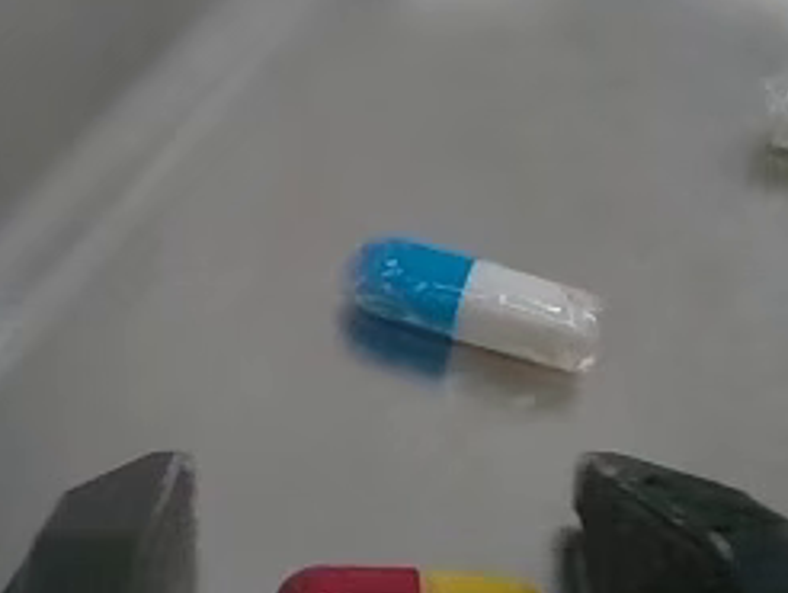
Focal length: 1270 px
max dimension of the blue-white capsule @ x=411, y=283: 2 centimetres
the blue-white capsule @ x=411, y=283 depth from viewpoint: 11 centimetres
